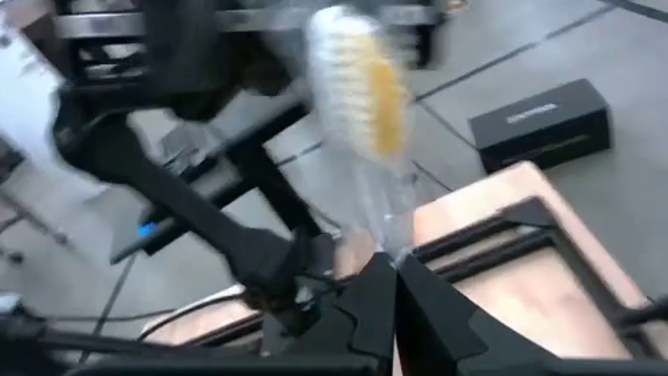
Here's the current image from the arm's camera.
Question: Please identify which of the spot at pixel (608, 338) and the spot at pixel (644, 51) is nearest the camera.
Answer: The spot at pixel (608, 338).

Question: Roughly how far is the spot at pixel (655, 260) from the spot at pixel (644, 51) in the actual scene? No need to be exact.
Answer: 1.4 m.

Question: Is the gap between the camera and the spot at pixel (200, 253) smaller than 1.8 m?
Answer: No.

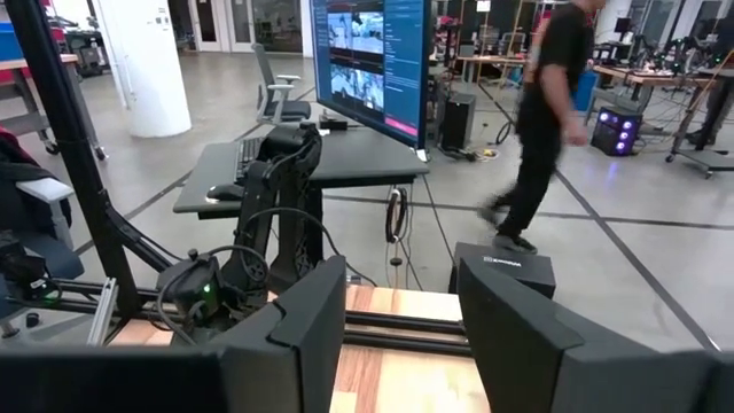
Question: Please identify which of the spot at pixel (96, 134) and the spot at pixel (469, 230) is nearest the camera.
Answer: The spot at pixel (469, 230).

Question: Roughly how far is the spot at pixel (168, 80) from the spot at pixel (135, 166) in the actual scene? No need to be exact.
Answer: 1.2 m.

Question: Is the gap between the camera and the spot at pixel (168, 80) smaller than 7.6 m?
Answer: Yes.

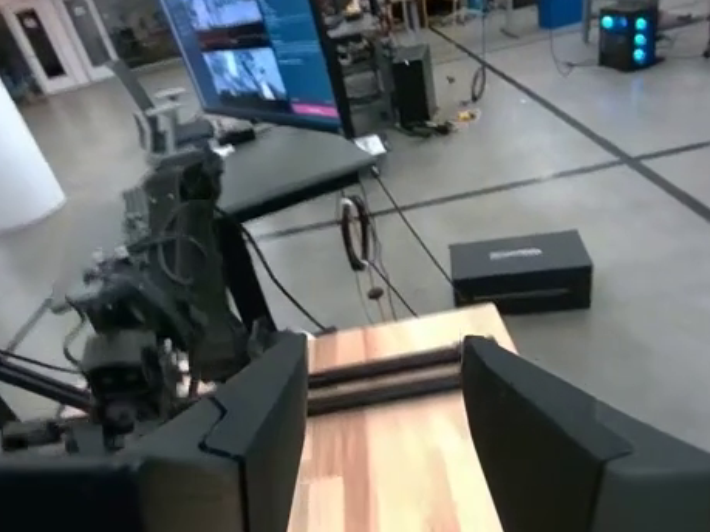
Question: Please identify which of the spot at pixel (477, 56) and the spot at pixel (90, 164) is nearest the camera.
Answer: The spot at pixel (90, 164).

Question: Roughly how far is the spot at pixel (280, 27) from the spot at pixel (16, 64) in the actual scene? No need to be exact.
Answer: 5.8 m.

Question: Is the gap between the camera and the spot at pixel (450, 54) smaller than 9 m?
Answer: Yes.

